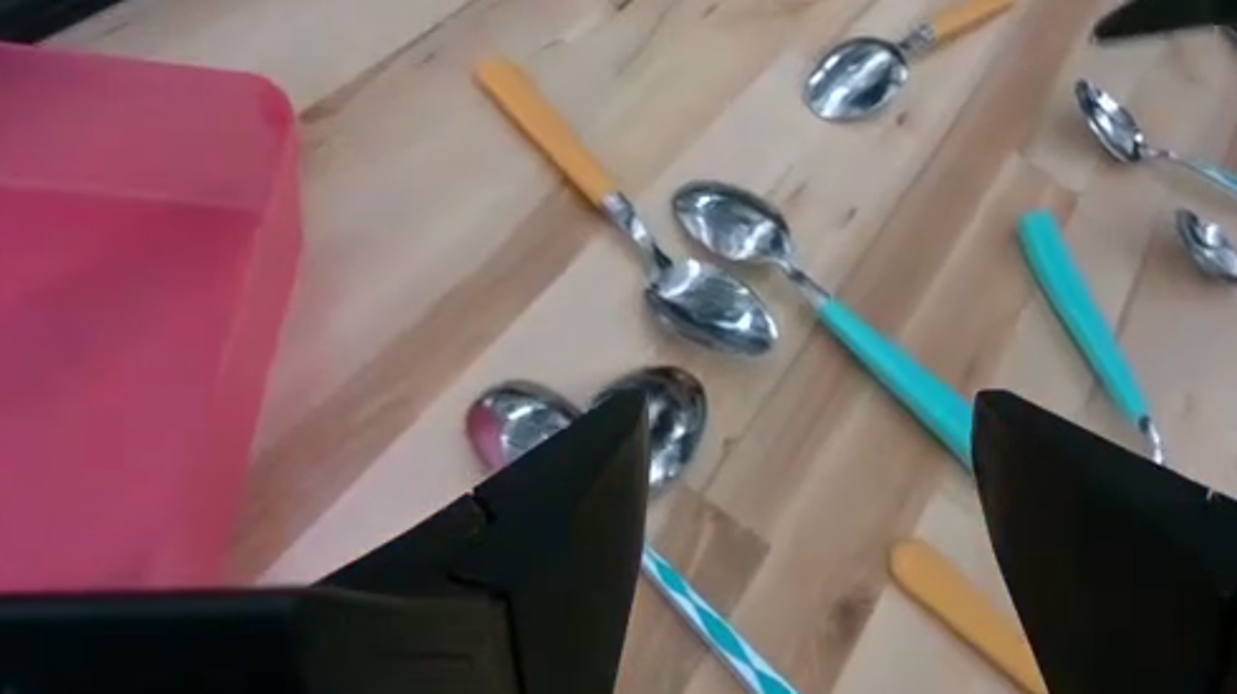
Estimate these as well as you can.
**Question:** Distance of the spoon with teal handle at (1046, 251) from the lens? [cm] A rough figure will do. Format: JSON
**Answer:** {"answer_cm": 40}

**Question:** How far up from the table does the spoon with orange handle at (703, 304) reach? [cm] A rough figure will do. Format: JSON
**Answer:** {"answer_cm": 2}

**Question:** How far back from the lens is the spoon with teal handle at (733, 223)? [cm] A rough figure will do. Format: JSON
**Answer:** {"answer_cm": 37}

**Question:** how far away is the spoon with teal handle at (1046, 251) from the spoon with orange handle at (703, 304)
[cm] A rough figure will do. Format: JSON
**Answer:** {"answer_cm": 18}

